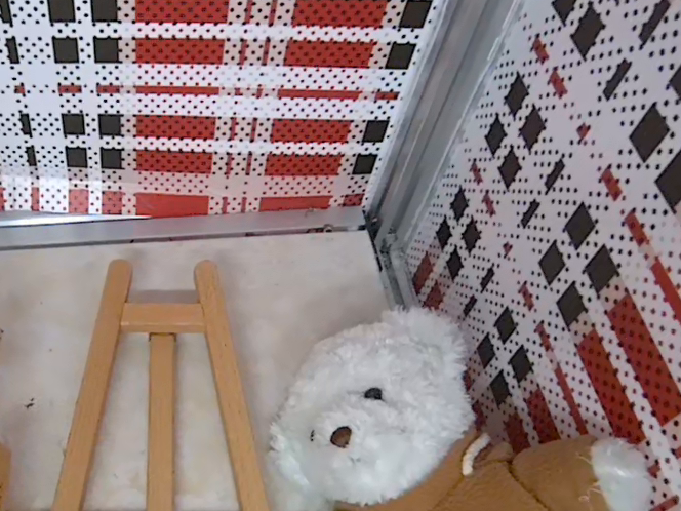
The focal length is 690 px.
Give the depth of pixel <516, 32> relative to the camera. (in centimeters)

about 54.1 cm

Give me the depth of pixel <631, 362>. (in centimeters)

about 43.6 cm

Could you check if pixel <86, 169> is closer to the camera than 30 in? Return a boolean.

true

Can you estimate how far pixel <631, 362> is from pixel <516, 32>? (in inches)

about 9.0 in

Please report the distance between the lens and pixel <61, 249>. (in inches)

about 22.1 in

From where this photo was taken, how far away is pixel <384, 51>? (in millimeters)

about 582 mm

